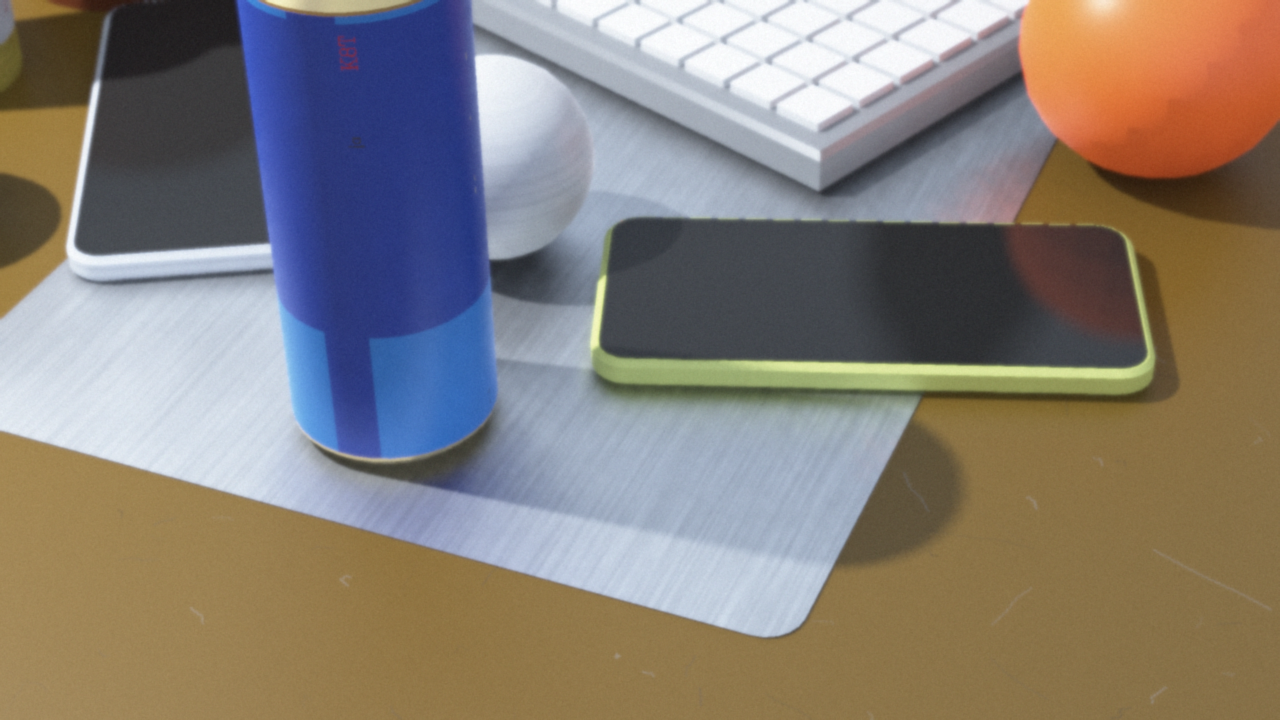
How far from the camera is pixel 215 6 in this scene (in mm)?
766

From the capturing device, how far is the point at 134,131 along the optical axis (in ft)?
2.303

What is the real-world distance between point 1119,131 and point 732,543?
0.601 feet

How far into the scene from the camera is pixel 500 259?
658 millimetres

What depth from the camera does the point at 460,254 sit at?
555mm

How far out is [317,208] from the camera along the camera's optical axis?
21.12 inches

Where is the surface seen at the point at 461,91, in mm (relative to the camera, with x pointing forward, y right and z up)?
(533, -41, 62)

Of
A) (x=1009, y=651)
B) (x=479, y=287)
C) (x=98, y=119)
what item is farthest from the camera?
(x=98, y=119)

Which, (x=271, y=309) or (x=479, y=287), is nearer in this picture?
(x=479, y=287)

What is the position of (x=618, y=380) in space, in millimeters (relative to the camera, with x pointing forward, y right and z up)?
(608, -6, -5)

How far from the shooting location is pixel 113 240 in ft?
2.146

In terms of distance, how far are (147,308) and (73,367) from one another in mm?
31

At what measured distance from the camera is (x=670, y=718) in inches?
20.18

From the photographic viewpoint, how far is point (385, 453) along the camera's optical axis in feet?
1.894

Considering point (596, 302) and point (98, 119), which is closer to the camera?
point (596, 302)

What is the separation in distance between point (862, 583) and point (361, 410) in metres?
0.130

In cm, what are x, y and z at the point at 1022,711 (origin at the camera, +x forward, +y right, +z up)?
(51.2, 8.5, -7.8)

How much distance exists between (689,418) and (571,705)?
0.106m

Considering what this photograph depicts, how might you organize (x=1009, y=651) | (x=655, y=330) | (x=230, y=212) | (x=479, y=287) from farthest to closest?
(x=230, y=212)
(x=655, y=330)
(x=479, y=287)
(x=1009, y=651)

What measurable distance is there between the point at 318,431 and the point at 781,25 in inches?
9.10

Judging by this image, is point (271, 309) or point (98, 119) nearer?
point (271, 309)

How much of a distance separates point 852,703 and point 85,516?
0.196m

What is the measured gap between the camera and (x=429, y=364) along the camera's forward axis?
565 mm
